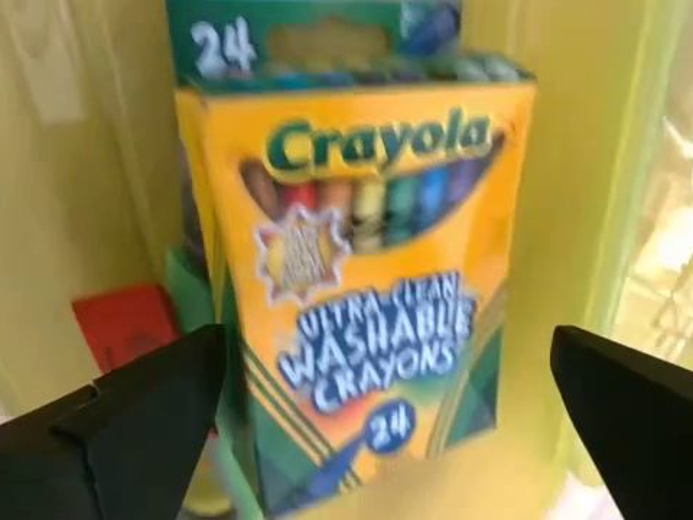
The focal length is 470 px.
Which image direction, right or left, takes a centred tool toward the red eraser at [127, 324]?
1: left
2: right
-> 1
Which side of the red eraser at [127, 324] is its near side to the gripper, right or left, as the camera sees it?
1: right
2: left
-> 1
